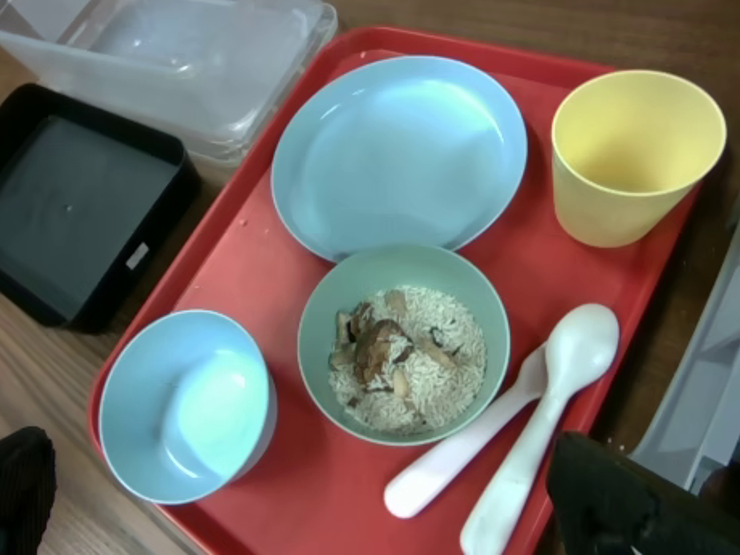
1. So in this frame, is the green bowl @ <382, 267> off to the left or the right of the gripper?
A. left
B. right
B. right
2. quick one: in the image, would the green bowl @ <382, 267> go down or up to get to the red plastic serving tray @ <303, 507>?
A. up
B. down
B. down
